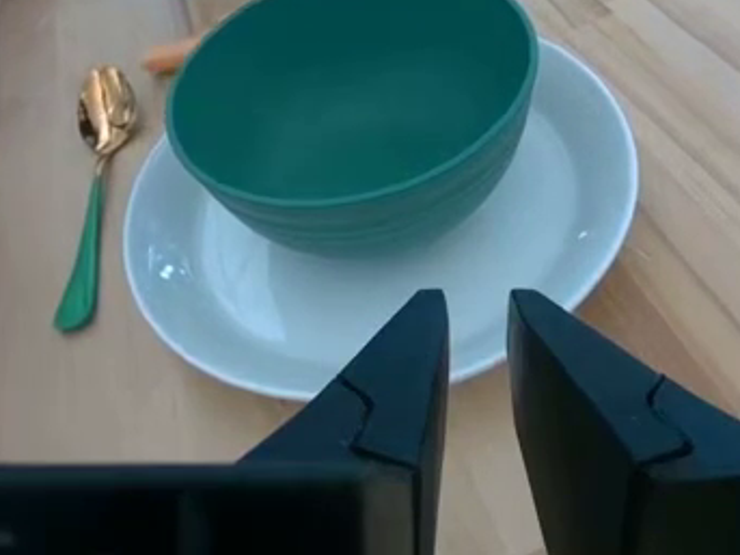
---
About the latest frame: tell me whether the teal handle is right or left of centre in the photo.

left

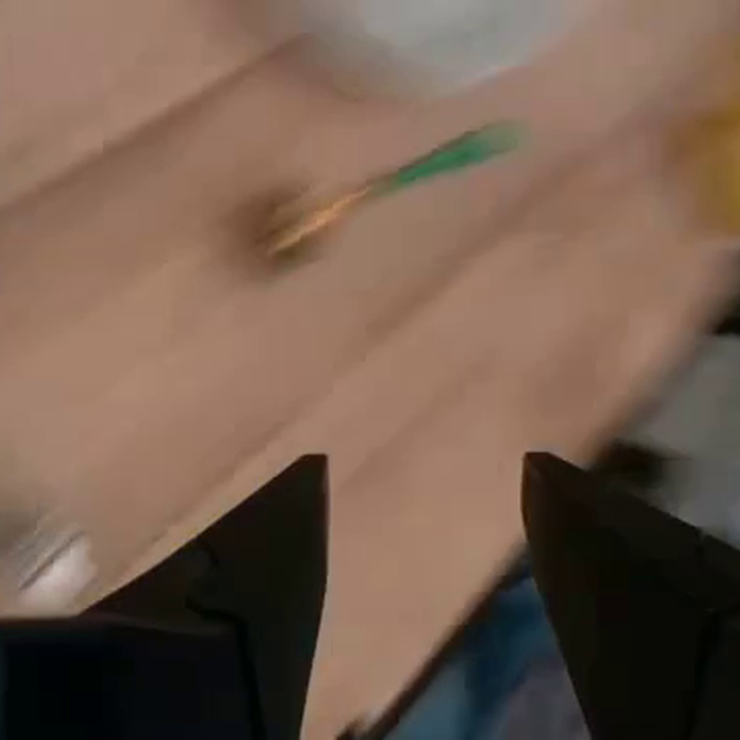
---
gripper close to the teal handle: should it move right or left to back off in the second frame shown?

left

